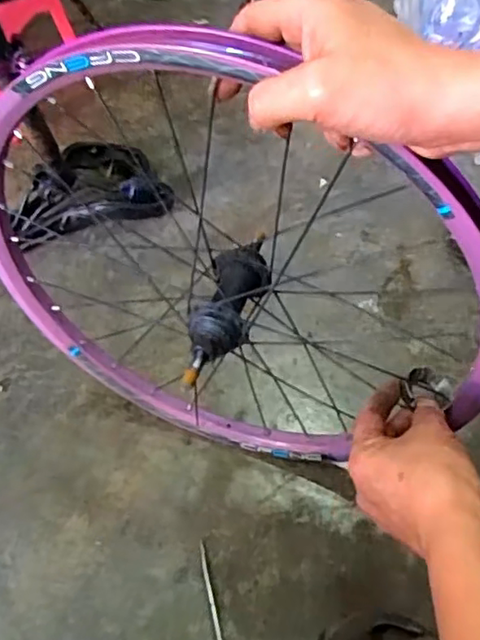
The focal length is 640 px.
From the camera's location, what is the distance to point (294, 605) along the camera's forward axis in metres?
0.571

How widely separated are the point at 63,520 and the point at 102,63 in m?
0.433

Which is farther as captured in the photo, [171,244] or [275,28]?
[171,244]

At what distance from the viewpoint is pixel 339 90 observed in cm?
29.2

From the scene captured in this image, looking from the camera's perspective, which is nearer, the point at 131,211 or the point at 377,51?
the point at 377,51

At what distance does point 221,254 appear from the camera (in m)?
0.501

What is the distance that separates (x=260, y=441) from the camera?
2.092ft

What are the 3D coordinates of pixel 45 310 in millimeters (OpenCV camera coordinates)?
(-176, -9, 588)

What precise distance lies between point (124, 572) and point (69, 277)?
34.5cm

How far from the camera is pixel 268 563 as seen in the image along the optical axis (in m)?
0.599

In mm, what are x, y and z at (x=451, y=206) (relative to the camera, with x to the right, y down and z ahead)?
(117, -62, 345)

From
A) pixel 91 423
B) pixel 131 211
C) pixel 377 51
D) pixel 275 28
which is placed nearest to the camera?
pixel 377 51

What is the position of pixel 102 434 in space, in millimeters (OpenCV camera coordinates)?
(-139, 116, 663)

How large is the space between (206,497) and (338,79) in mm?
449

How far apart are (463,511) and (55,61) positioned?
0.343m

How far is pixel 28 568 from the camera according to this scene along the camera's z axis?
601 mm

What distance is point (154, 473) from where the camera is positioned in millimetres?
643

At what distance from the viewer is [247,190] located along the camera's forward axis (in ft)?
2.784

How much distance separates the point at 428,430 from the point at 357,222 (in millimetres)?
450

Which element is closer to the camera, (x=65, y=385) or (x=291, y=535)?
(x=291, y=535)

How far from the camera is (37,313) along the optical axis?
1.923ft

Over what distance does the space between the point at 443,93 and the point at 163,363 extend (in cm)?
47.5

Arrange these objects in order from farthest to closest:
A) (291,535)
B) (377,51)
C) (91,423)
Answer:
(91,423)
(291,535)
(377,51)
